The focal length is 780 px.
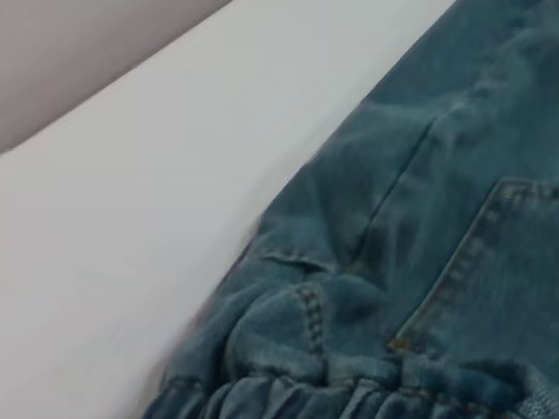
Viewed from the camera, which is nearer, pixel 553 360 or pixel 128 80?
pixel 553 360

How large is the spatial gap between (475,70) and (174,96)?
157 millimetres

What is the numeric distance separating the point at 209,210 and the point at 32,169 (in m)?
0.089

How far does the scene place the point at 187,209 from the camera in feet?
1.211

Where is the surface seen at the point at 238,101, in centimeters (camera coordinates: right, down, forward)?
(-2.1, -5.6, 40.8)

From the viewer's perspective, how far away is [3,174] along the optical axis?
38.2cm

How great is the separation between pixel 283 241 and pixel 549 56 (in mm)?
181

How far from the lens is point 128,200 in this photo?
1.221ft

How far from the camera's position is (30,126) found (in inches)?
16.56

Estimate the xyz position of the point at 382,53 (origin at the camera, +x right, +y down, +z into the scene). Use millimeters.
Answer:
(56, -85, 427)

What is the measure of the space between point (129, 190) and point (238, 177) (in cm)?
5.2

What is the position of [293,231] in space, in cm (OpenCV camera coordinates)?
(0.6, 1.0, 34.6)

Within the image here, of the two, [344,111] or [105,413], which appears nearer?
[105,413]

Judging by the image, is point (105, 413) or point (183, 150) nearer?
point (105, 413)

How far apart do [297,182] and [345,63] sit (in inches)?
3.60

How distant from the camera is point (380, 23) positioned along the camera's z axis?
44.1 centimetres

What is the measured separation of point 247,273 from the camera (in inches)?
13.04

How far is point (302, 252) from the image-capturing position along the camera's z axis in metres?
0.337

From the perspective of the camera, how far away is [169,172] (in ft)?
1.254

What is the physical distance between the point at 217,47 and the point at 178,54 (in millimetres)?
21

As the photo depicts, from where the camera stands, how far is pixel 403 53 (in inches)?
16.83
